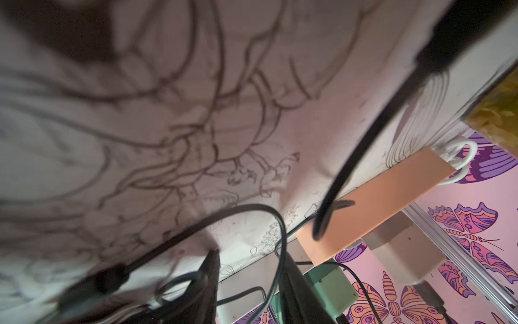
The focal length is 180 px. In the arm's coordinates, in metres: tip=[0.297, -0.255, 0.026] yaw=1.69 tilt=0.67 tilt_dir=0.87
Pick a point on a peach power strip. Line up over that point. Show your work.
Peach power strip: pixel (387, 193)
Going straight down, the gripper lands at: (240, 239)
Error right in the image ≈ 0.131 m
Error up in the image ≈ -0.040 m (as if seen from straight overhead; perspective puts the point's pixel above the landing spot)
Image right, in the arm's axes = (cos(yaw), sin(yaw)) = (cos(1.69), sin(1.69)) = (-0.119, 0.993)
Image up, in the arm's axes = (-sin(yaw), cos(yaw)) = (-0.993, -0.119)
Move = error right × image right + error up × image up = 0.131 × (-0.119, 0.993) + (-0.040) × (-0.993, -0.119) = (0.024, 0.135) m
New position = tip + move = (0.297, -0.255) + (0.024, 0.135) = (0.321, -0.120) m
Distance to move = √(0.024² + 0.135²) = 0.137 m
Lined up already (within 0.02 m)? 0.137 ≥ 0.02, so no
